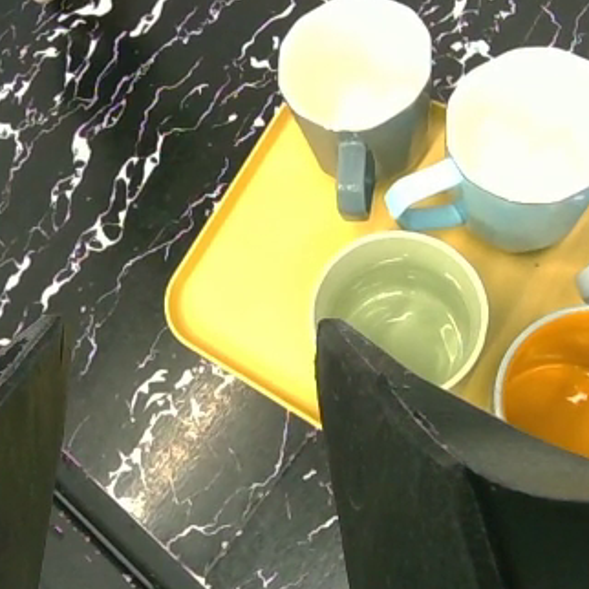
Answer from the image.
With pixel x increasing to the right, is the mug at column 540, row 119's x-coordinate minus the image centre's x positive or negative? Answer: positive
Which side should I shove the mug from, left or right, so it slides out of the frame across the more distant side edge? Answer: right
